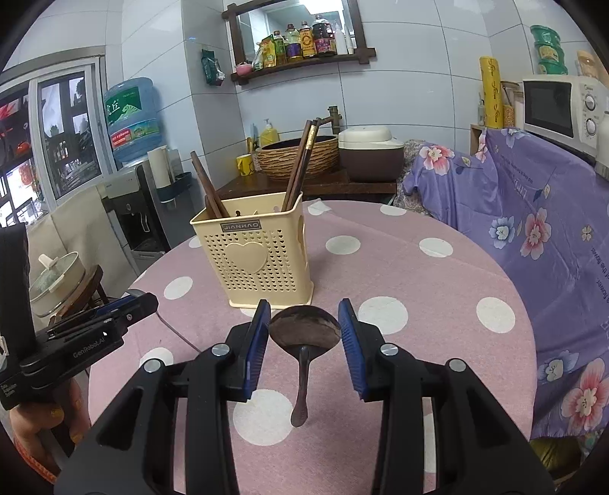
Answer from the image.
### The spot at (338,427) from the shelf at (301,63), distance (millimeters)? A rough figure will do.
Roughly 1289 mm in a straight line.

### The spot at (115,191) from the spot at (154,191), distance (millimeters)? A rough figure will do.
Roughly 239 mm in a straight line.

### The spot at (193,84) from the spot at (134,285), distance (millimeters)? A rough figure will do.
Roughly 886 mm in a straight line.

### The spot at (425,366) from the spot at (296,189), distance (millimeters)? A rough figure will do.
Roughly 261 mm in a straight line.

